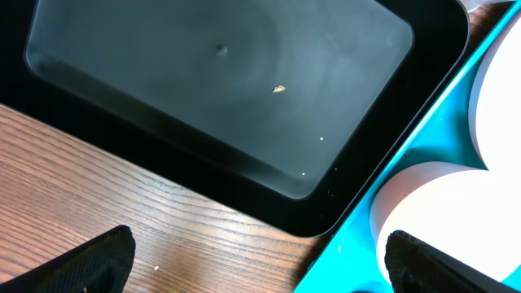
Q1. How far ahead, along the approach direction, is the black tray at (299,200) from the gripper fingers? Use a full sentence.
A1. Counting only the direction the gripper points, the black tray at (299,200) is ahead of the jaw tips by 12.1cm.

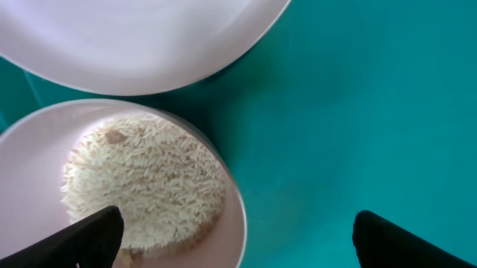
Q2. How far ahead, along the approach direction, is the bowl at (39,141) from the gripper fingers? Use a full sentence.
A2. Counting only the direction the gripper points, the bowl at (39,141) is ahead of the jaw tips by 2.9cm.

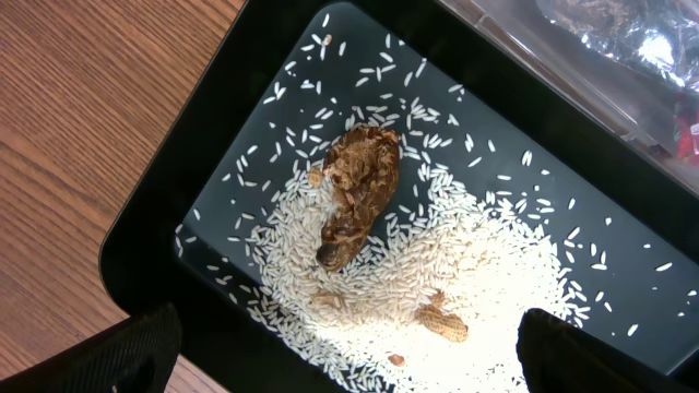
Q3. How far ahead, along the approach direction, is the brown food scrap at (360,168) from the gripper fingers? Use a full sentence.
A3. Counting only the direction the gripper points, the brown food scrap at (360,168) is ahead of the jaw tips by 7.5cm.

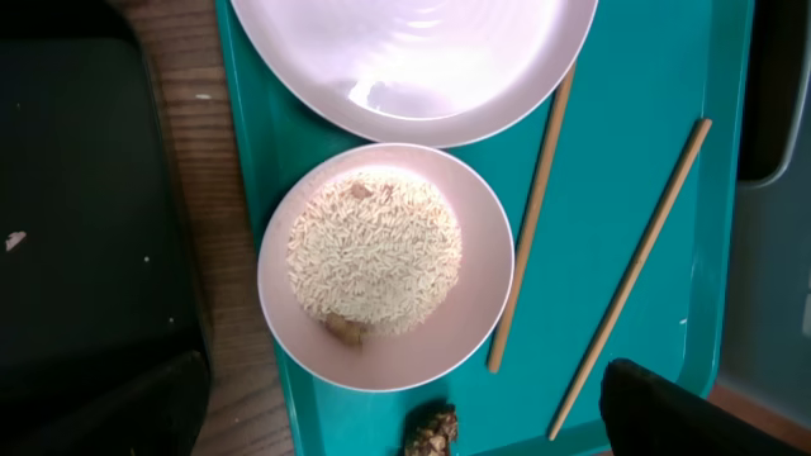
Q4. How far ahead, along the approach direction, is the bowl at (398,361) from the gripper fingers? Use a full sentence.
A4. Counting only the direction the gripper points, the bowl at (398,361) is ahead of the jaw tips by 9.2cm.

